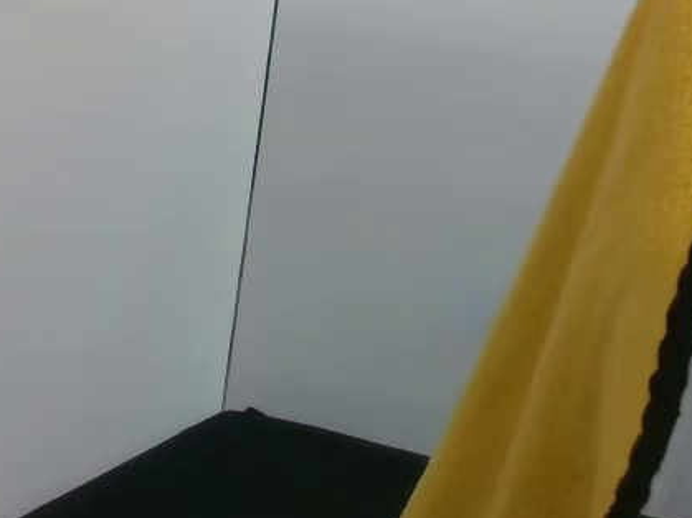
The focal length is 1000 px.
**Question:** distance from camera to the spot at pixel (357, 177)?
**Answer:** Approximately 0.868 m

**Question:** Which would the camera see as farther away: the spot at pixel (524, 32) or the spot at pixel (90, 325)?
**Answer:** The spot at pixel (524, 32)

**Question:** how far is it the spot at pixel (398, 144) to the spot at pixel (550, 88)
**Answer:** Approximately 0.129 m

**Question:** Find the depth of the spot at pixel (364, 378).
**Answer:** Approximately 0.880 m

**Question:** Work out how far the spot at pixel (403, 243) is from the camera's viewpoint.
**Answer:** Approximately 0.866 m

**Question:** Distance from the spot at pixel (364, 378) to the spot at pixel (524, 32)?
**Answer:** Approximately 0.318 m

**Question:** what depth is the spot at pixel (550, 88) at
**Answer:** Approximately 0.837 m

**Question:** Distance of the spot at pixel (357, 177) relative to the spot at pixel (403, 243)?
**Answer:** Approximately 0.069 m

